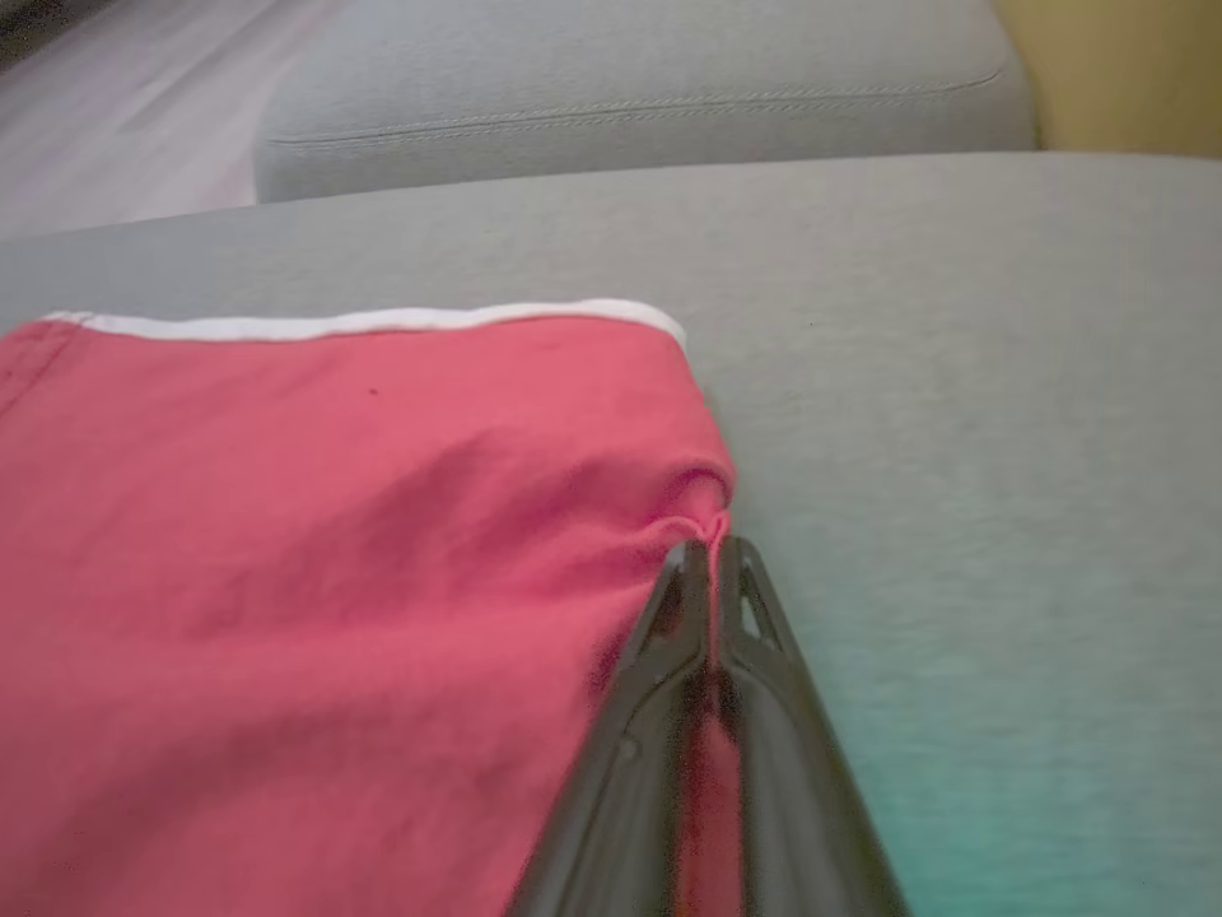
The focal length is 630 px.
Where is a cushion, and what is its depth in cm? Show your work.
Pixel: (452, 91)
Edge pixels: (271, 103), (1011, 52)
Span in pixels = sqrt((1011 - 271)^2 + (103 - 52)^2) = 742 px
Physical span ≈ 52.6 cm
Distance from the camera = focal length * physical span / span in pixels = 630 * 52.6 / 742 = 44.7 cm
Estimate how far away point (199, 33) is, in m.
1.78
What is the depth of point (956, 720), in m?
0.13
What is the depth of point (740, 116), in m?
0.39
